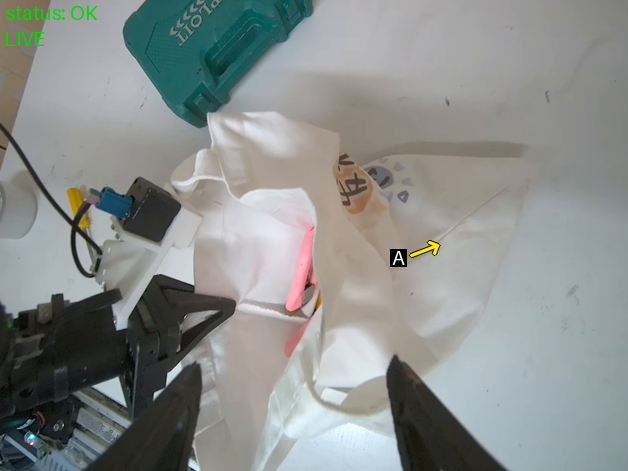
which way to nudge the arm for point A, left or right right
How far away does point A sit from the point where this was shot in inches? 10.0 inches
